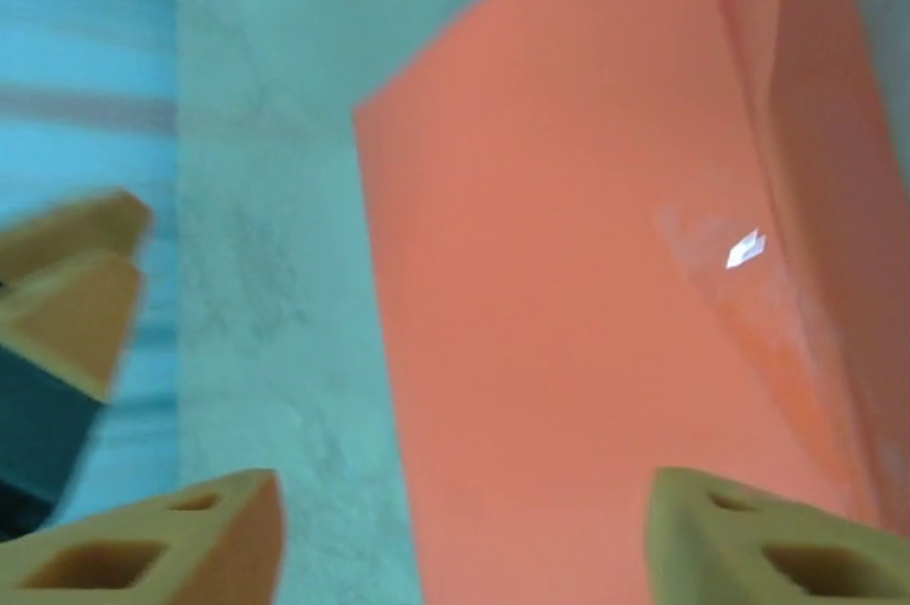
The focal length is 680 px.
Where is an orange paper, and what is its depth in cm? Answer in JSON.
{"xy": [571, 160], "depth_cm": 16.6}
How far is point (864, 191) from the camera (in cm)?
15.0
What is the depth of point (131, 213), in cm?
26.2
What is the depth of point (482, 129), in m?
0.192
